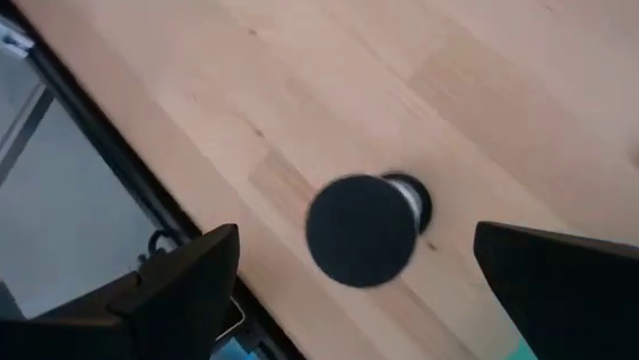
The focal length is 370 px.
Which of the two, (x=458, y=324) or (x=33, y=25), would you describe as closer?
(x=458, y=324)

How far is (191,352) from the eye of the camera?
7.7 centimetres

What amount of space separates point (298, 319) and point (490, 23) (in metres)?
0.236

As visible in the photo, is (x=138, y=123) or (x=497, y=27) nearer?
(x=497, y=27)

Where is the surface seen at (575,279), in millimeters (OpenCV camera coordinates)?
(51, 20, 71)

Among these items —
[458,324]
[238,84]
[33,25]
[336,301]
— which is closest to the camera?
[458,324]

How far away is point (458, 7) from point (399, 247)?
0.544 ft

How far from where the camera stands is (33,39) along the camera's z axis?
364 millimetres

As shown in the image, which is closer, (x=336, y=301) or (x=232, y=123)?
(x=336, y=301)

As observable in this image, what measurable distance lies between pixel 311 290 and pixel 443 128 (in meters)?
0.144

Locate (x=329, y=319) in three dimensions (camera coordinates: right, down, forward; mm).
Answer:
(7, 99, 260)

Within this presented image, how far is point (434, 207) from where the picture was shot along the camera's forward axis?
0.761 ft

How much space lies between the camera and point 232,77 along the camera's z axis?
28.3cm

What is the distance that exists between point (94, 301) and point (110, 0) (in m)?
0.352

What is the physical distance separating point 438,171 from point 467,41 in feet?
0.269

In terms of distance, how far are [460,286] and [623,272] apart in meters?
0.173

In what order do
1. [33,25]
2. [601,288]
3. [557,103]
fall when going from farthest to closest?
[33,25] → [557,103] → [601,288]

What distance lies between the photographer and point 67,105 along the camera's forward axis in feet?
1.139

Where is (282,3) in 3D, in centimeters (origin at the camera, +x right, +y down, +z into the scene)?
(-2.7, -12.8, 26.6)

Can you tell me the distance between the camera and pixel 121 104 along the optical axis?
1.066ft

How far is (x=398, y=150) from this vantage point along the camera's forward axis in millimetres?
239

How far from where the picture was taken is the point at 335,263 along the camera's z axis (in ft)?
0.495

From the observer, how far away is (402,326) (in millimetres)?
241
